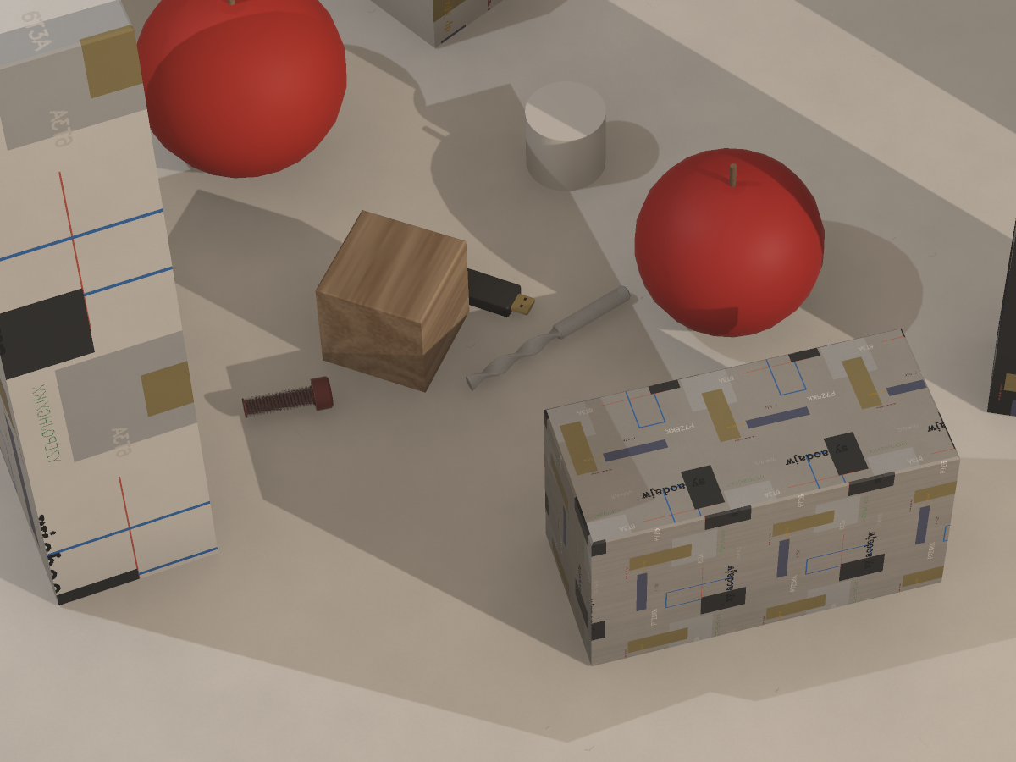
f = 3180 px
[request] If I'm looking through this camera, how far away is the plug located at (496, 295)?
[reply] 48.4 inches
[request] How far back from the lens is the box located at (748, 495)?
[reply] 42.6 inches
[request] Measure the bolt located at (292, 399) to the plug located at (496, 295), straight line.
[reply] 3.6 inches
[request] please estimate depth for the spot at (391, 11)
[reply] 52.3 inches
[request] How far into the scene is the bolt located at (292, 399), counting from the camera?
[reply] 47.1 inches
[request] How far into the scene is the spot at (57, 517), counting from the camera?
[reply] 43.7 inches
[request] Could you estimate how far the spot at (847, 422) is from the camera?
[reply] 43.3 inches
